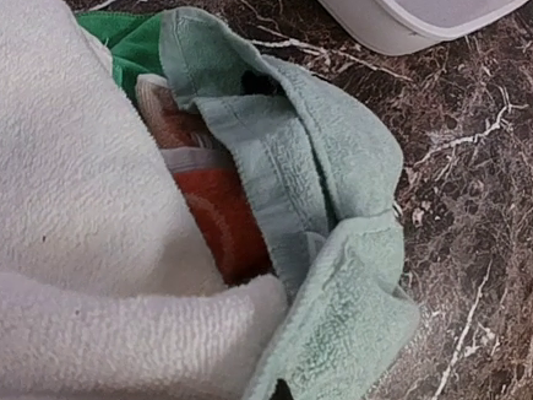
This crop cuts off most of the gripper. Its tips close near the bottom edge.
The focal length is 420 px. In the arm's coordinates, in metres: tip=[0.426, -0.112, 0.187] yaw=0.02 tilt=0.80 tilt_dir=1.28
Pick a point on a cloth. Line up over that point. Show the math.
Cloth: pixel (54, 319)
Going straight down, the gripper lands at: (172, 348)
Offset right in the picture: about -0.049 m
Offset up in the picture: about 0.018 m
Picture right, in the arm's axes = (cos(yaw), sin(yaw)) = (cos(0.02), sin(0.02)) = (1.000, 0.020)
Picture up, in the arm's axes = (-sin(yaw), cos(yaw)) = (-0.020, 1.000)
Move = offset right * picture right + offset up * picture up = -0.049 * (1.000, 0.020) + 0.018 * (-0.020, 1.000) = (-0.049, 0.017) m
New position = tip + move = (0.426, -0.112) + (-0.049, 0.017) = (0.377, -0.095) m
Distance to move = sqrt((-0.049)^2 + 0.017^2) = 0.052 m
Lined up already (within 0.02 m)? 0.052 >= 0.02, so no
